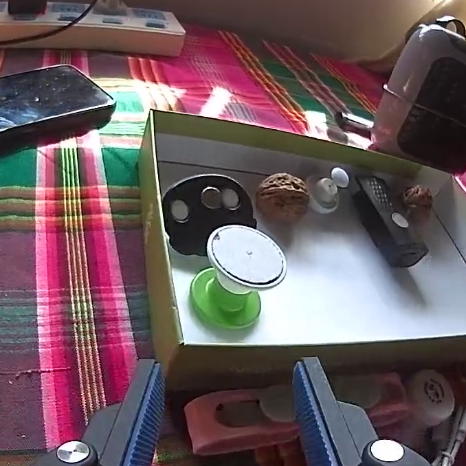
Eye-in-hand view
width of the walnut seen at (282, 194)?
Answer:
2.9 cm
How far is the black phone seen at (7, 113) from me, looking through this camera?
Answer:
22.3 cm
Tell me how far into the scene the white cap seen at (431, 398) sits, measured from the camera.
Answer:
17.0 cm
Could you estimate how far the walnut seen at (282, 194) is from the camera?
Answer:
22.7 cm
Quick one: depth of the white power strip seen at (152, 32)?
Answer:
34.6 cm
